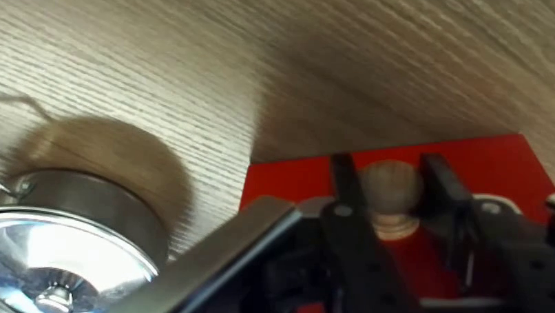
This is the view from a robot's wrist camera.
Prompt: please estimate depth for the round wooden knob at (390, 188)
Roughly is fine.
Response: 16 cm

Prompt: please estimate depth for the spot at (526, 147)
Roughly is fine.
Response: 19 cm

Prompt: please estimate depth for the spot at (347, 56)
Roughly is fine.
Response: 18 cm

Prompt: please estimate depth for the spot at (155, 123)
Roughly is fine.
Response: 21 cm

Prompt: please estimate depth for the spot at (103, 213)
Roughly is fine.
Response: 22 cm

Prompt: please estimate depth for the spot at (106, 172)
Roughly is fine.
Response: 23 cm

